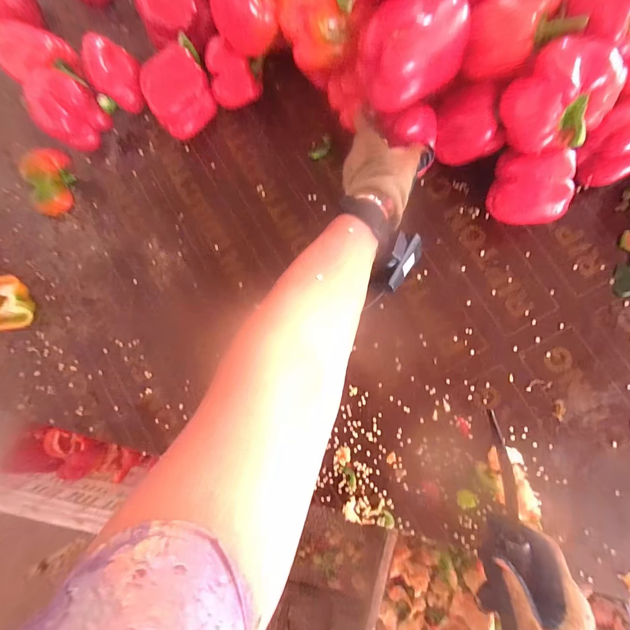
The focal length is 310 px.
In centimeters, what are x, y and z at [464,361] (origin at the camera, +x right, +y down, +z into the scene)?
(19.7, 6.3, 40.8)

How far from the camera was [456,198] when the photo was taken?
1.377 feet

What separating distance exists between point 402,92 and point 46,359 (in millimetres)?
613

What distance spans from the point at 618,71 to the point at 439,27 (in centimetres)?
16.5

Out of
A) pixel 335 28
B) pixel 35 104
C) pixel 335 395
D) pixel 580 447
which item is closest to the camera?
pixel 335 395

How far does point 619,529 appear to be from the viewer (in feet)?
1.230

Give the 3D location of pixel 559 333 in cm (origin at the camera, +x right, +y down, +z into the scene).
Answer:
(31.6, 2.5, 39.9)

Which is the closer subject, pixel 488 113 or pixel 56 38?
pixel 488 113

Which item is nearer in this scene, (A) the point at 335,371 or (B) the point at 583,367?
(A) the point at 335,371

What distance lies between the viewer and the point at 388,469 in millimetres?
408

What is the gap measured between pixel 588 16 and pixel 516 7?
0.062 metres

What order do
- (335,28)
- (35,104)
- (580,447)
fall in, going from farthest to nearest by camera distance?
(35,104), (580,447), (335,28)

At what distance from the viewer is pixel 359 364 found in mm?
421

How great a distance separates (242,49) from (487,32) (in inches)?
10.62

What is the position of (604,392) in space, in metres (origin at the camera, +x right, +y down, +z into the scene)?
(0.359, 0.097, 0.384)

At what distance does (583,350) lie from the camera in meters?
0.390

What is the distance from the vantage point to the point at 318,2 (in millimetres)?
315

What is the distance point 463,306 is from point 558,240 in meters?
0.146

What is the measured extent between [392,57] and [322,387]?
0.325 meters

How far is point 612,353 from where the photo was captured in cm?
38.3

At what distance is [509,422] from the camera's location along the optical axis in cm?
39.5

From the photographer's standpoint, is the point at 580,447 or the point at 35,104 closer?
the point at 580,447

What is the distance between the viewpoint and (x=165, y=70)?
397 millimetres
